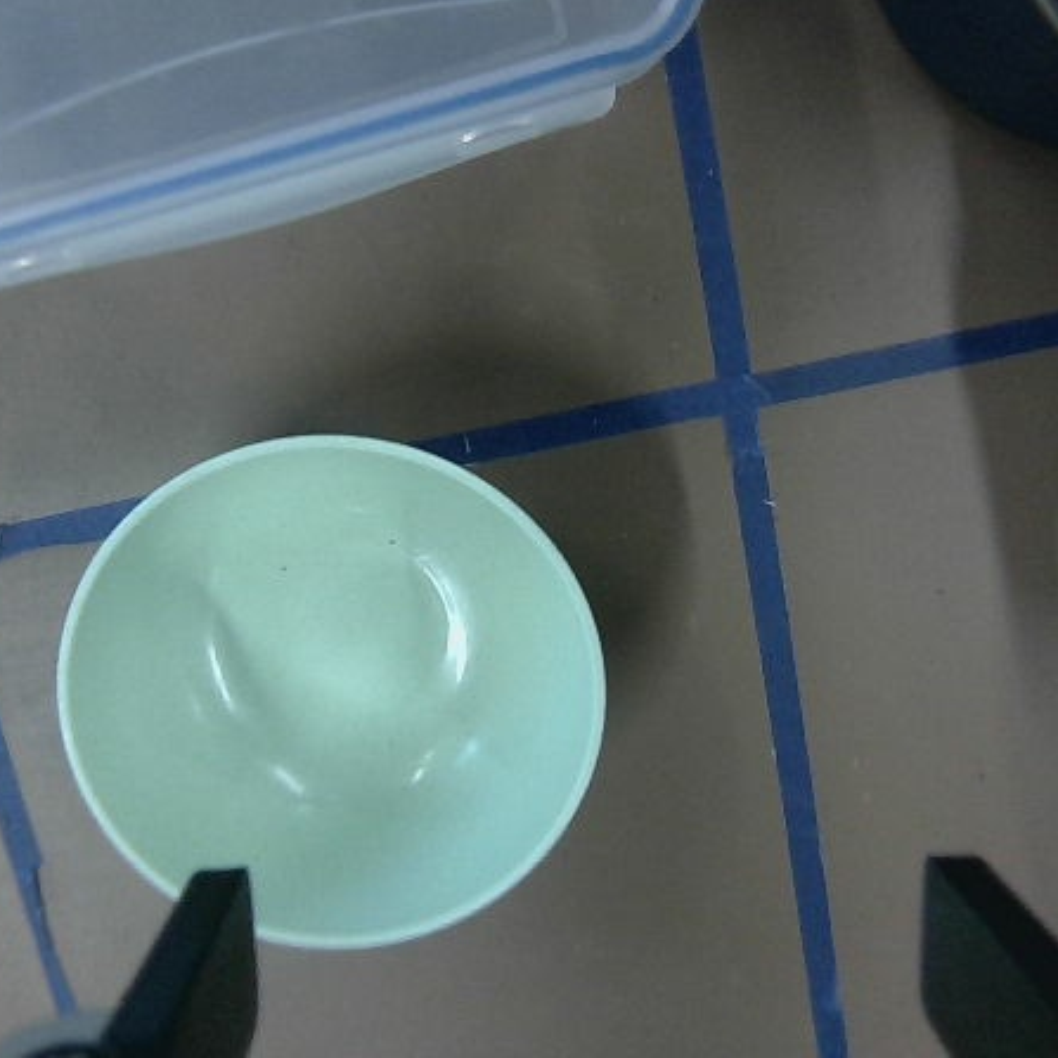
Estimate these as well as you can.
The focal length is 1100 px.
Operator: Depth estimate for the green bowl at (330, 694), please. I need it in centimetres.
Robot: About 32.9 cm
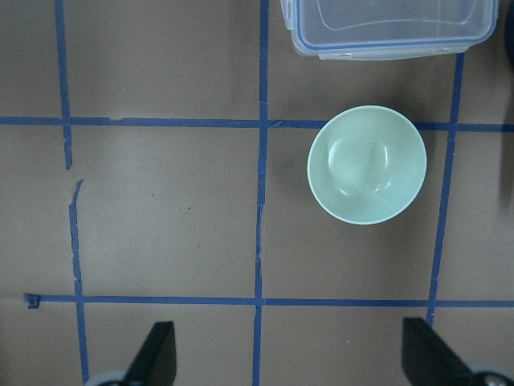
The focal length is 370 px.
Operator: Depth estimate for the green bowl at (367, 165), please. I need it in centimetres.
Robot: About 47.3 cm
